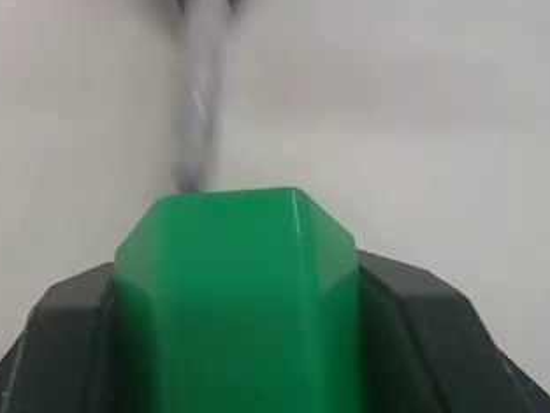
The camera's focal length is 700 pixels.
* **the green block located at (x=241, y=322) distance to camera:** 0.073 metres.
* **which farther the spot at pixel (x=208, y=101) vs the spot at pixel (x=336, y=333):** The spot at pixel (x=208, y=101).
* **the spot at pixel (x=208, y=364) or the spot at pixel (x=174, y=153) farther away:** The spot at pixel (x=174, y=153).
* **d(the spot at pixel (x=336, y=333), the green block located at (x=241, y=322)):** 0.010 metres.
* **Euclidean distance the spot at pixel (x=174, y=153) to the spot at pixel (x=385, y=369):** 0.044 metres.
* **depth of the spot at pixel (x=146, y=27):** 0.111 metres.
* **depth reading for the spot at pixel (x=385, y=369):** 0.075 metres.
